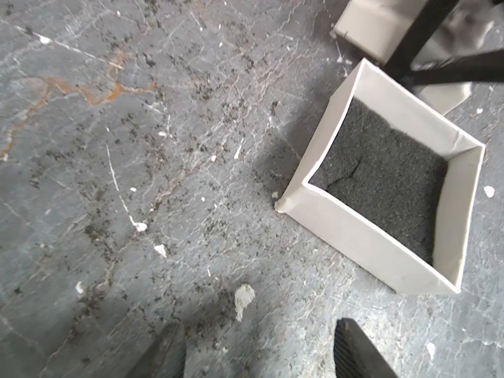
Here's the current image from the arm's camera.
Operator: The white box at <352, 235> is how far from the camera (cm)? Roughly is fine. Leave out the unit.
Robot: 12
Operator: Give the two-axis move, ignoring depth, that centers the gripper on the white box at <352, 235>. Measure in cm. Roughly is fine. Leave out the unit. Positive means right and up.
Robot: (4, 1)
